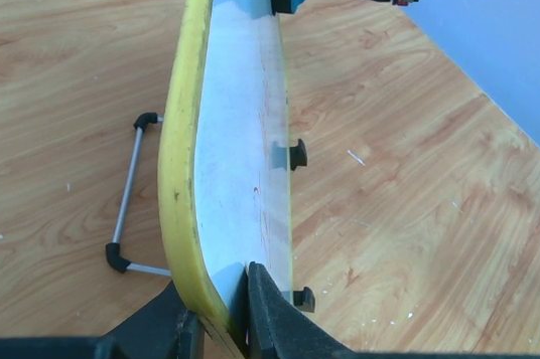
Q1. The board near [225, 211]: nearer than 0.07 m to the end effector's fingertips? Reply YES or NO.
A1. YES

